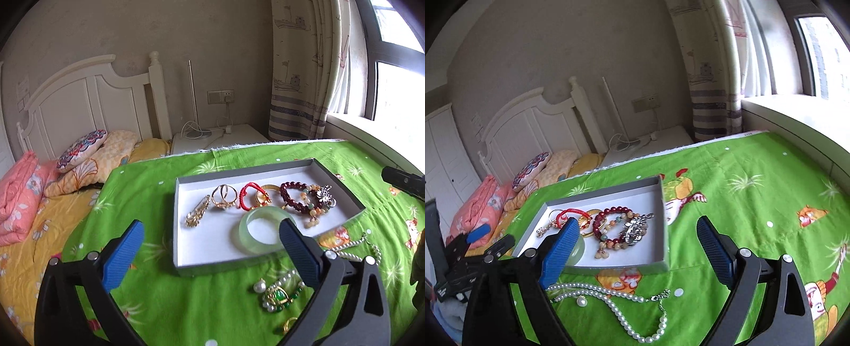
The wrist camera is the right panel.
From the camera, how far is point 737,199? About 21.9cm.
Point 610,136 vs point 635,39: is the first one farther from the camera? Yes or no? Yes
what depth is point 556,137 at I'd say 108.0cm.
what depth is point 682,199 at Maybe 26.6cm.
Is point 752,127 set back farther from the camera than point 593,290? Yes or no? Yes
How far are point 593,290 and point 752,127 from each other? It comes to 60.8cm.
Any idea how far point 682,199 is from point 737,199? Close to 9.2cm.
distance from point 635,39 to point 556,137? ~86.5cm
